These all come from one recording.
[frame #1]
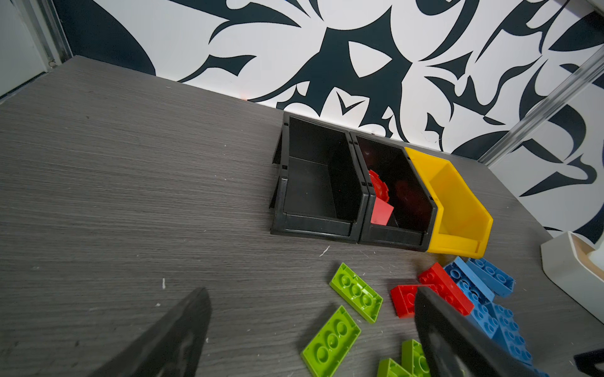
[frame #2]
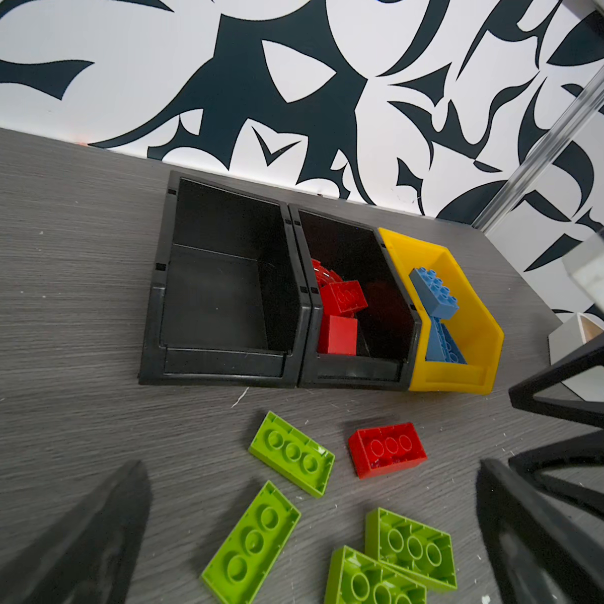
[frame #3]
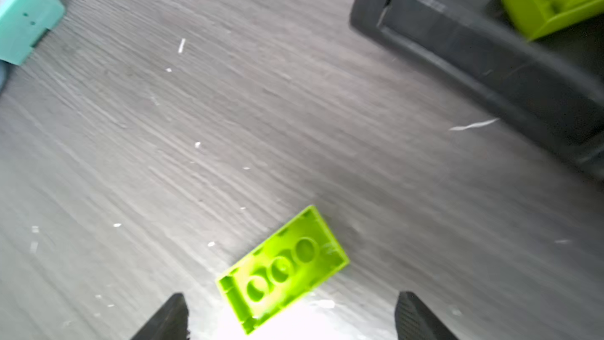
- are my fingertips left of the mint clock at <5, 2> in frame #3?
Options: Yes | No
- No
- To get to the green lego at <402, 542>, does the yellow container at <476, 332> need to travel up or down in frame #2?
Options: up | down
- down
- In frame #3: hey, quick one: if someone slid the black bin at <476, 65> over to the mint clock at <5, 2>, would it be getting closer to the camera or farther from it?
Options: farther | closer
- farther
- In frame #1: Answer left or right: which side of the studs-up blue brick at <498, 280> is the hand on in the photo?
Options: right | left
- left
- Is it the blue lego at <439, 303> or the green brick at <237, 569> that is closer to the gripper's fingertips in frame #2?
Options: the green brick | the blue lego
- the green brick
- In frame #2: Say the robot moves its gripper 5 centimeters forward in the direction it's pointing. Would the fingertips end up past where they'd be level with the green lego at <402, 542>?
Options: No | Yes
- No
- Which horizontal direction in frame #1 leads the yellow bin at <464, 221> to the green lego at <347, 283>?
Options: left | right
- left
